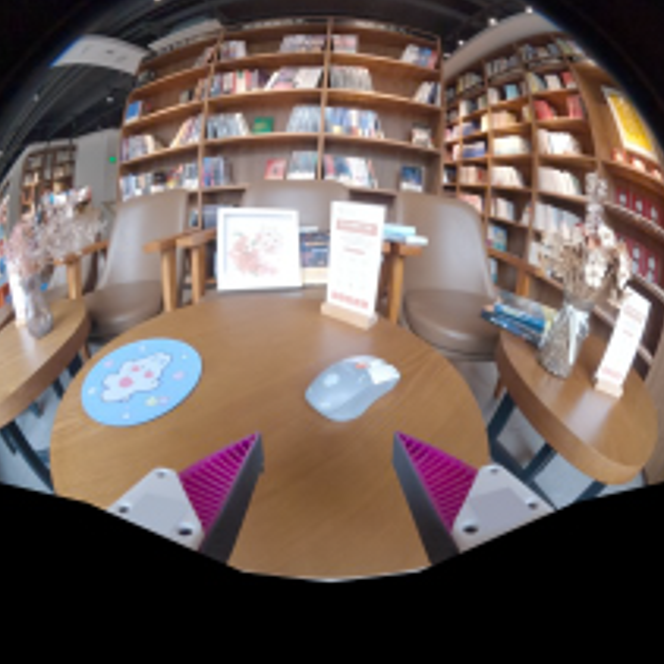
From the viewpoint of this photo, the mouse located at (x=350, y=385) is 30.3cm away.
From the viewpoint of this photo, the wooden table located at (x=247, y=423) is 27.8cm away.
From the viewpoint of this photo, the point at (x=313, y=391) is 30.9cm away.
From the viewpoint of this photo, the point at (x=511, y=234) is 240.3cm away.
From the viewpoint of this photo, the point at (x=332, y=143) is 171.3cm away.
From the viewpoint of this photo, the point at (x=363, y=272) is 47.0cm away.
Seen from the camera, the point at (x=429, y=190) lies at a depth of 183.1cm.
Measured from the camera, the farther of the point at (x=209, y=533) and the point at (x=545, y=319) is the point at (x=545, y=319).
